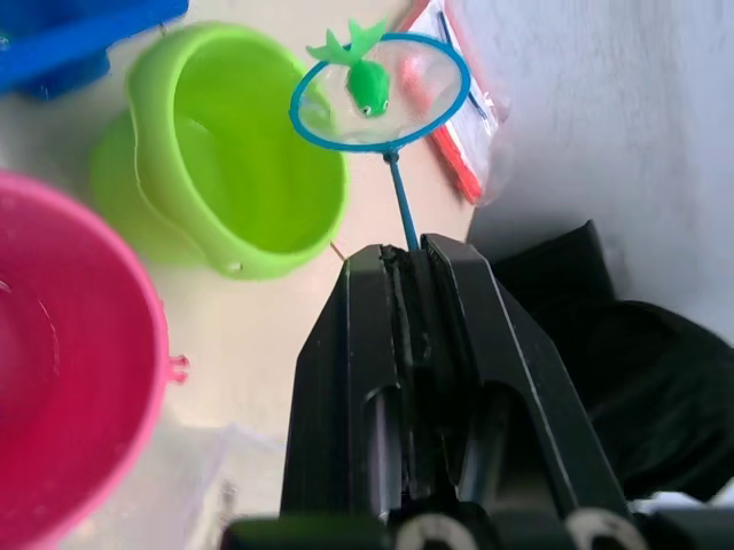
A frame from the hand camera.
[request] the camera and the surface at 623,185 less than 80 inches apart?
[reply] Yes
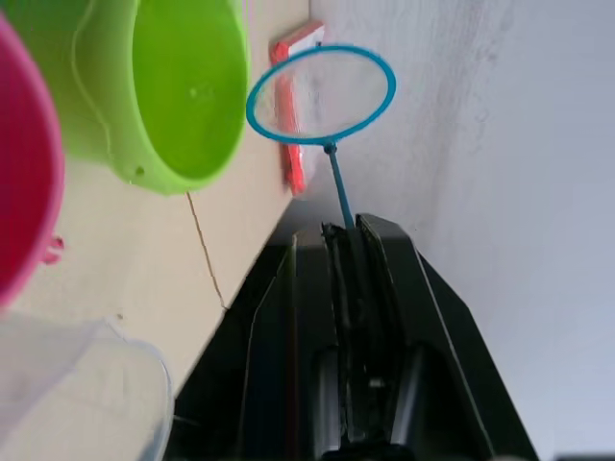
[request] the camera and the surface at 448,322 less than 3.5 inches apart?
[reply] Yes
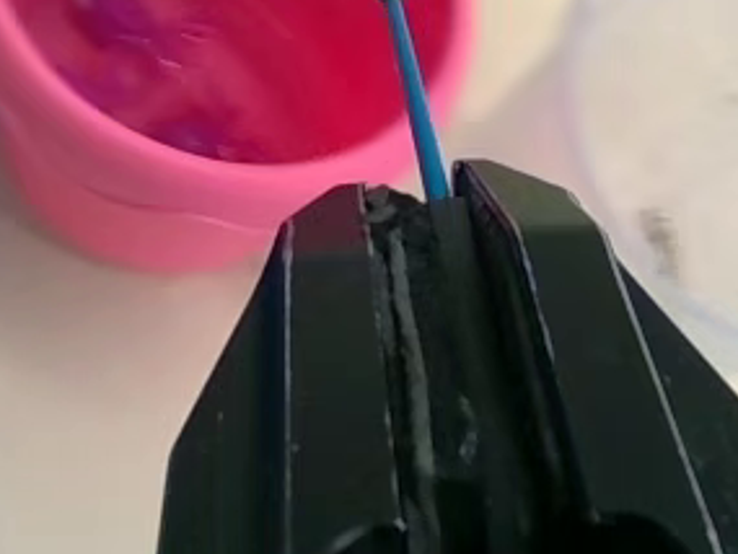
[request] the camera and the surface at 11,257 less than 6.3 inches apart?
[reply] No
